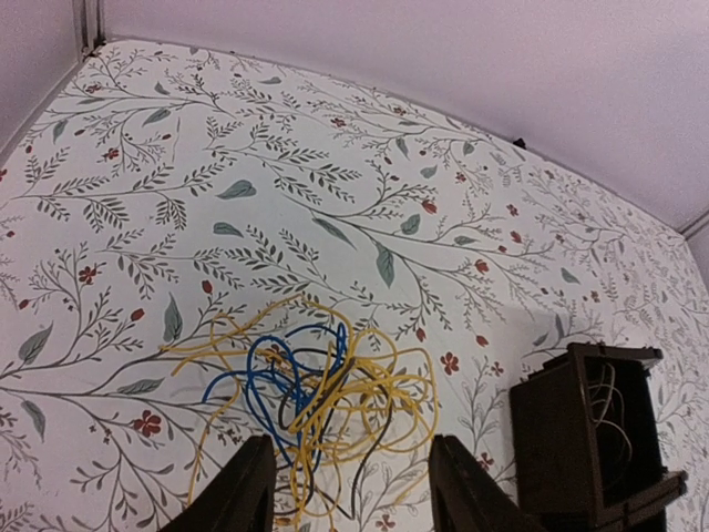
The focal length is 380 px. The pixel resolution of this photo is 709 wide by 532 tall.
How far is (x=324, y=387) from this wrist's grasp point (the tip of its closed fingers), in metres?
0.136

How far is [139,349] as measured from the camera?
0.200 metres

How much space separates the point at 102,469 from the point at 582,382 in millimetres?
286

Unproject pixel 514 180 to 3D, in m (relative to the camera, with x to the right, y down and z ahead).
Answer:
(0.202, -0.100, 0.430)

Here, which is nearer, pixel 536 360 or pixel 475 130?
pixel 536 360

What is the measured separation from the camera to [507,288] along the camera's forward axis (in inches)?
12.89

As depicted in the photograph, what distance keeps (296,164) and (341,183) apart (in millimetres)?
43

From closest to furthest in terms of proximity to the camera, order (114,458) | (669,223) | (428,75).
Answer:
(114,458), (428,75), (669,223)

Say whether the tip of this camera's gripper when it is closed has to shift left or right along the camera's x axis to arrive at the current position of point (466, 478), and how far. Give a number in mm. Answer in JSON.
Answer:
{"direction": "right", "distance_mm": 25}

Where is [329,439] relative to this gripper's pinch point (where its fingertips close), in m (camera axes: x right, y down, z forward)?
(-0.013, 0.057, 0.118)

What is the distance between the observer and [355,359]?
243mm

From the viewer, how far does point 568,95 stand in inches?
17.31

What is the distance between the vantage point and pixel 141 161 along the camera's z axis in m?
0.269

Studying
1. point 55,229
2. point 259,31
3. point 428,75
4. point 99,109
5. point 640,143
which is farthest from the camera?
point 640,143

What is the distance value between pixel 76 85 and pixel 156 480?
0.367m

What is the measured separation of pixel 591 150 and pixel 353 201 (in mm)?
457

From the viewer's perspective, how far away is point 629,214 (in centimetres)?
53.2

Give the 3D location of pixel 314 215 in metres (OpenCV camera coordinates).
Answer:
(-0.029, -0.036, 0.297)

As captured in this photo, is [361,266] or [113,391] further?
[361,266]

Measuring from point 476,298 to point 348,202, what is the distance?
13.6cm

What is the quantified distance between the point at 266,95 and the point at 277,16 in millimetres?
121

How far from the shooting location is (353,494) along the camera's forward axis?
0.649 ft

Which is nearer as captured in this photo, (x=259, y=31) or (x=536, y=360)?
(x=536, y=360)

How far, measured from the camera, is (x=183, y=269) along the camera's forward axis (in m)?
0.237

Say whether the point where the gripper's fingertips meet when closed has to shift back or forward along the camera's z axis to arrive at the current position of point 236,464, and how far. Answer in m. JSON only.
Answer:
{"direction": "back", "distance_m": 0.018}

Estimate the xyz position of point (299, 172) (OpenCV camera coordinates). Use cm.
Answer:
(-4.4, -7.6, 31.6)

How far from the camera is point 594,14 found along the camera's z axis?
1.091 ft
